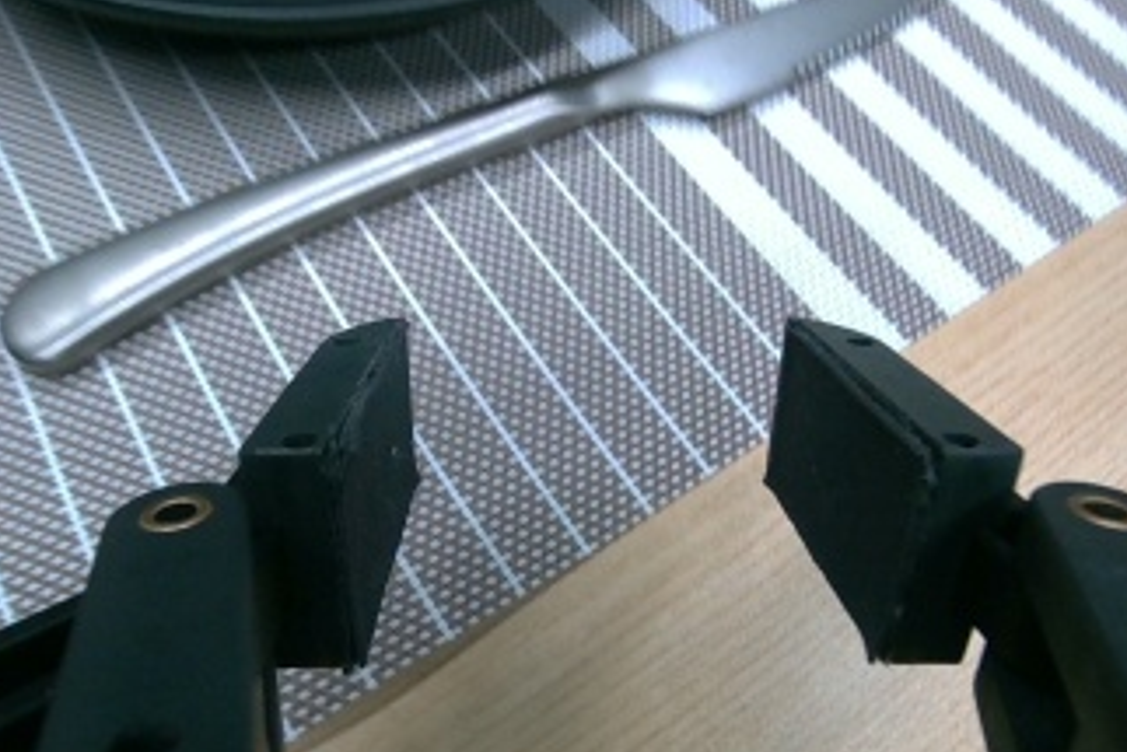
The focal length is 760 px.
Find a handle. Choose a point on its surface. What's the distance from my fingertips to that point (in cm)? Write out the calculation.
Where the fingertips would meet: at (583, 373), depth ~ 10.8 cm
Handle: at (110, 292), depth ~ 12.9 cm
Ahead = object depth - fingertip depth = 12.9 - 10.8 = 2.1 cm
Right of the fingertips ~ -8.0 cm
Down from the fingertips ~ -1.5 cm
Distance = sqrt(ahead**2 + right**2 + down**2) = sqrt(2.1**2 + (-8.0)**2 + (-1.5)**2) = 8.4 cm
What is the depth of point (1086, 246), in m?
0.159
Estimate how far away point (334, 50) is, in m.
0.161
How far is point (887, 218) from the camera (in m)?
0.156
